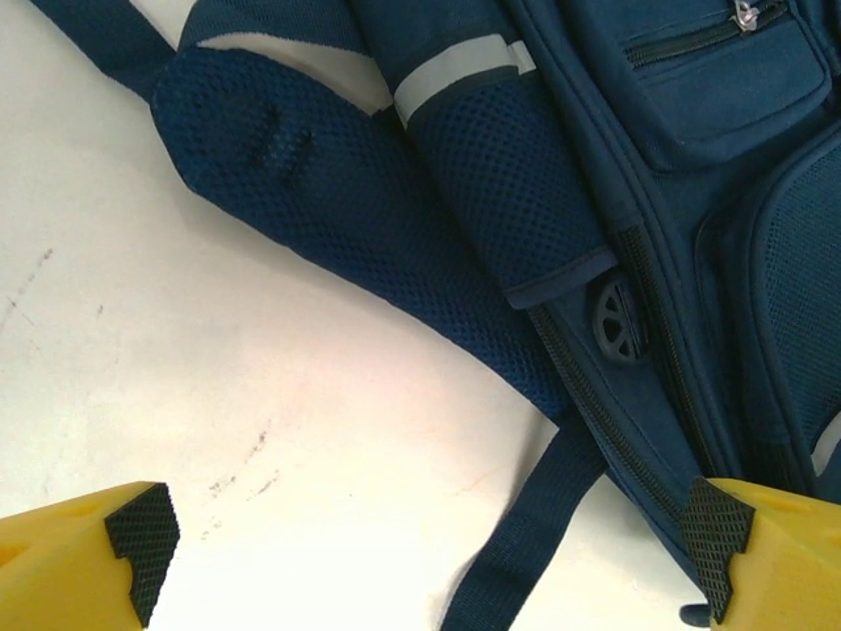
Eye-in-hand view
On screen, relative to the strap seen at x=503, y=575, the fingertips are higher.
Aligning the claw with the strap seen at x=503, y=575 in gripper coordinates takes 32 mm right and 114 mm down.
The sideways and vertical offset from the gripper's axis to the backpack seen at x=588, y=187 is 55 mm right and 35 mm up.
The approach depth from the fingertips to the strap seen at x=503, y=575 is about 74 mm.
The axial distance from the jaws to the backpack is 111 mm.
